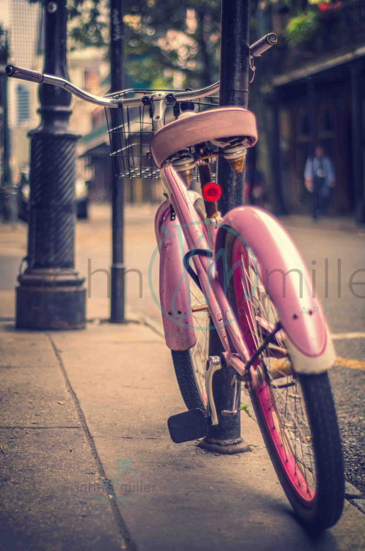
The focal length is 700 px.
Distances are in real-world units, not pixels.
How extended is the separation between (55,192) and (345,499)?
351cm

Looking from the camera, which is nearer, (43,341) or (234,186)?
(234,186)

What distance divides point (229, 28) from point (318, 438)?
173 cm

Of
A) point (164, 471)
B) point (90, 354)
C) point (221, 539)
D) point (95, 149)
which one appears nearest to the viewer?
point (221, 539)

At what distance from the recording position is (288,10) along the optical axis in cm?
2147

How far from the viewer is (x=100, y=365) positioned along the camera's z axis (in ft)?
14.2

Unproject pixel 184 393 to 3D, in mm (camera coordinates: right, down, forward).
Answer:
(7, 511, 3025)

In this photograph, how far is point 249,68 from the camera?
2.94 meters

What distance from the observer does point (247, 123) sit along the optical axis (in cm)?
239

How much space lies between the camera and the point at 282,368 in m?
2.18

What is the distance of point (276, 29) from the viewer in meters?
22.1

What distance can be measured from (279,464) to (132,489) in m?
0.55

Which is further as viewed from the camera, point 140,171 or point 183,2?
point 183,2

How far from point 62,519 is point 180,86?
1300 inches

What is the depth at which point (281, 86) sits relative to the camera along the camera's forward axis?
21.4 metres

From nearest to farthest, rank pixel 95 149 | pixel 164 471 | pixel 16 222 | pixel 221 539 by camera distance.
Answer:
1. pixel 221 539
2. pixel 164 471
3. pixel 16 222
4. pixel 95 149

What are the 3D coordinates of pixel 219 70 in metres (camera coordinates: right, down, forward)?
(0.15, -0.84, 2.85)

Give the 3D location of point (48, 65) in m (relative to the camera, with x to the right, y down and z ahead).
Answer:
(-1.02, -1.59, 5.27)

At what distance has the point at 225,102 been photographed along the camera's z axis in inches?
113

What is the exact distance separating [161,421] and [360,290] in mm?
4990

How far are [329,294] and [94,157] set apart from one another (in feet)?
165

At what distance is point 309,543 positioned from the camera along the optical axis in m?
2.14

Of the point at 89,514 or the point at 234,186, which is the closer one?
the point at 89,514
